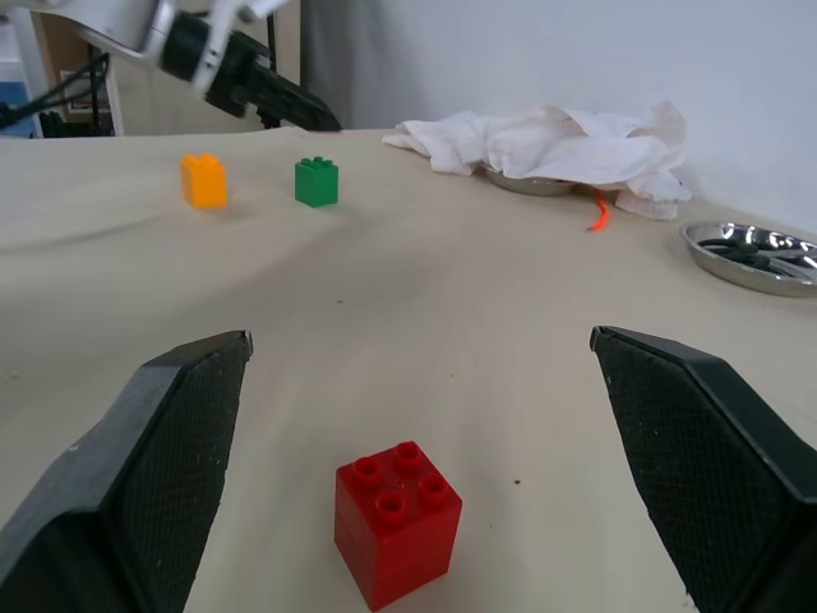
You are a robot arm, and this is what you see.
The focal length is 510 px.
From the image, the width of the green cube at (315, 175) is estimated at 4.4 centimeters.
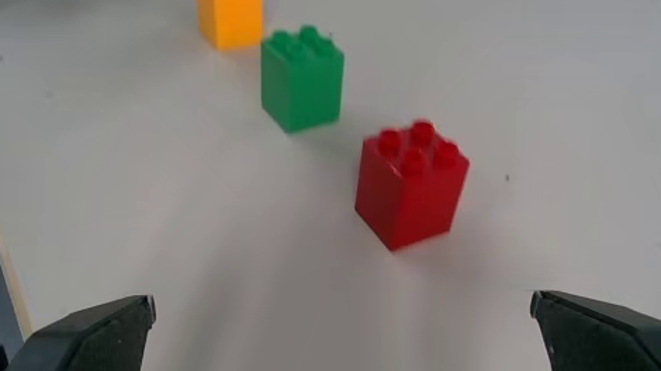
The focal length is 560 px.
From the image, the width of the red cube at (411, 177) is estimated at 4.2 centimeters.
